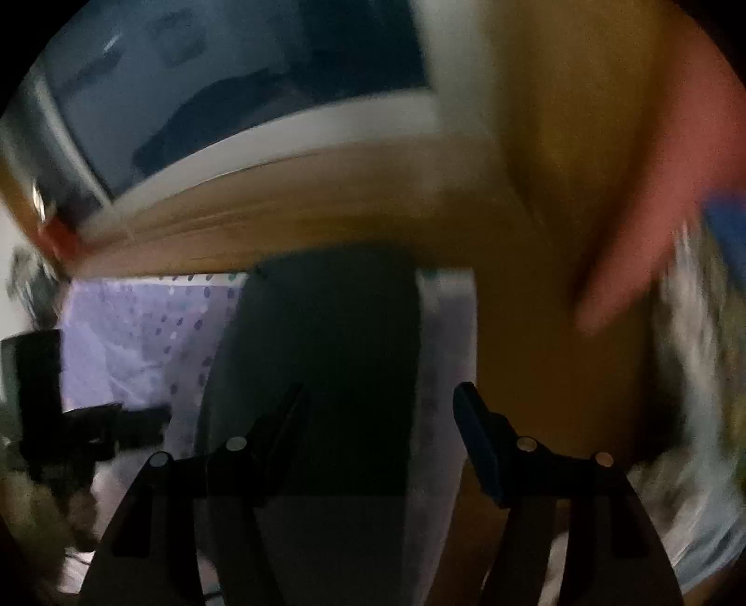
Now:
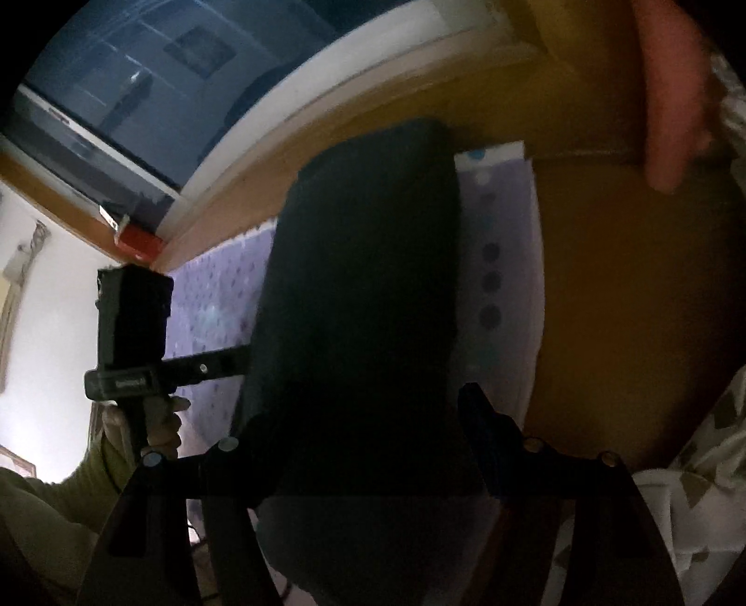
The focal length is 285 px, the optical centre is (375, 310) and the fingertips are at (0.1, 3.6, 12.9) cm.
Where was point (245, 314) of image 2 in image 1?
[175, 375]
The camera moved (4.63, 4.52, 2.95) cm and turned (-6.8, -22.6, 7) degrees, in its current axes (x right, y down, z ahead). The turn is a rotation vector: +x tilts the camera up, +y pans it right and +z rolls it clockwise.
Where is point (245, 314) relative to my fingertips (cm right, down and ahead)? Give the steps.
Same point in image 1: (175, 375)
Lens distortion: too large to triangulate
Estimated depth ≈ 27.5 cm
Right of the camera ≈ -13.5 cm
Down from the camera ≈ 0.4 cm
Offset = (right, down, depth) - fingertips = (-13.5, 0.4, 27.5) - (0.1, 3.6, 12.9) = (-13.6, -3.2, 14.6) cm
If I closed now, would that point be between the fingertips? no
